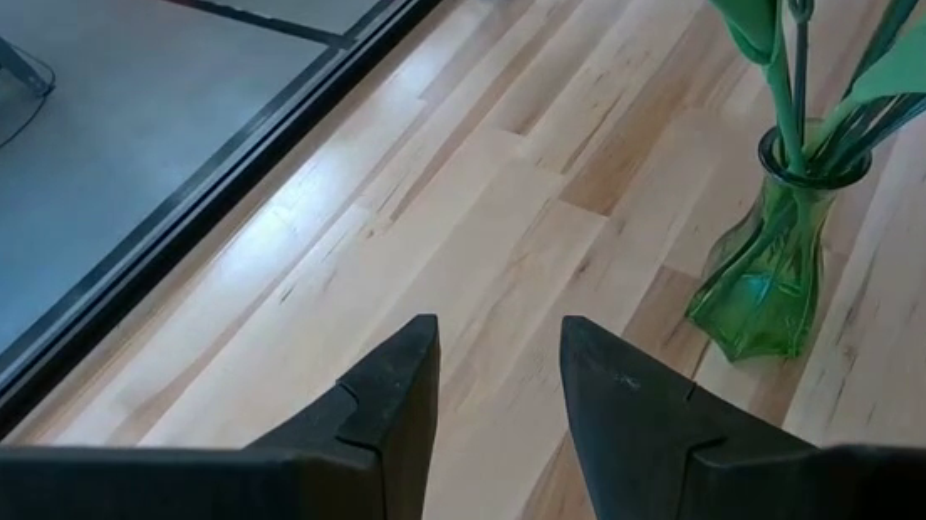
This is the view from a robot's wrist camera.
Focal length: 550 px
Prompt: Would the green vase at (x=752, y=306) have to move rightward in the picture to reach its centre? Answer in JSON.
Response: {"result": "no"}

Prompt: Would the green vase at (x=752, y=306) appear on the right or left if this photo were shown unmirrored? Answer in JSON.
Response: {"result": "right"}

